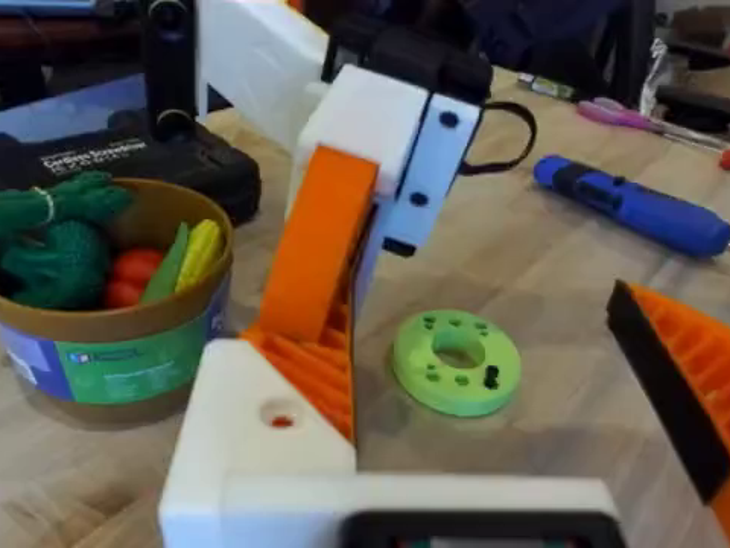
What's the camera depth reading for the bucket at (101, 326)?
27 centimetres

Order the spot at pixel (568, 166) and the spot at pixel (415, 318) by distance to the camera: which is closest?
The spot at pixel (415, 318)

Depth reading at the spot at pixel (361, 382)?
38 centimetres

Tell me how much more distant the spot at pixel (498, 197) is than the spot at pixel (184, 346).
32 centimetres

